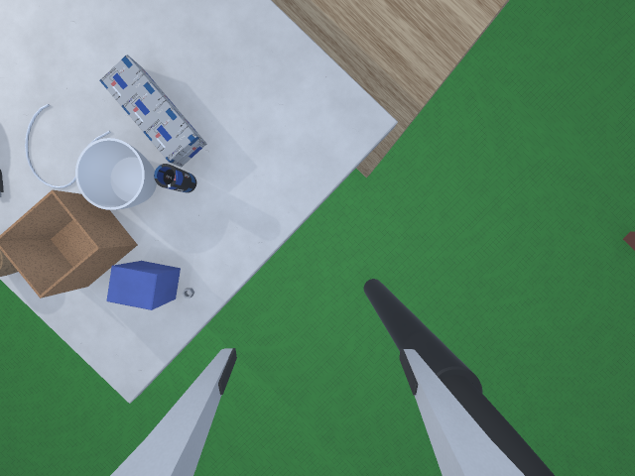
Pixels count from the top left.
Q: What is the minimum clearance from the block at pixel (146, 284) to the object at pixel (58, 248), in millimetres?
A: about 26 mm
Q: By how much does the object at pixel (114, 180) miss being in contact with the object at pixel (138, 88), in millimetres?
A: about 25 mm
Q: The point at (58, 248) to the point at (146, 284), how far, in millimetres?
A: about 223 mm
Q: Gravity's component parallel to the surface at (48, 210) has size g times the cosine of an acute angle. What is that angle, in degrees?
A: about 0°
